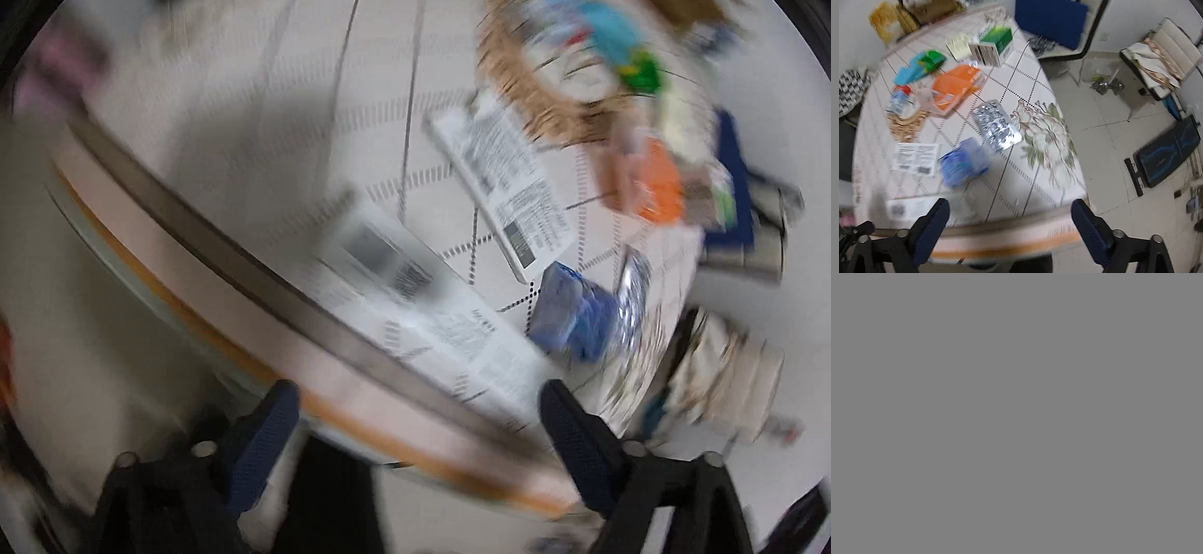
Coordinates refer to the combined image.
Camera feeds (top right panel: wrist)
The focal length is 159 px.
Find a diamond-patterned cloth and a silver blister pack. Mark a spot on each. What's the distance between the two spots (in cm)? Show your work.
Diamond-patterned cloth: pixel (1016, 161), depth ~ 28.3 cm
Silver blister pack: pixel (997, 126), depth ~ 30.5 cm
Gap across the image ~ 7.8 cm
Depth gap = 30.5 - 28.3 = 2.2 cm
Total distance = sqrt(gap across the image**2 + depth gap**2) = sqrt(7.8**2 + 2.2**2) = 8.1 cm
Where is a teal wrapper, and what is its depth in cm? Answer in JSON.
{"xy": [909, 74], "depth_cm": 37.8}
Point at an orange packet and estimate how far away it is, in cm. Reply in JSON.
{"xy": [956, 87], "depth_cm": 30.3}
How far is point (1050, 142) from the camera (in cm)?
28.4
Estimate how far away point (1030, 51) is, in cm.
35.4
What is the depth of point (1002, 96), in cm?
32.3
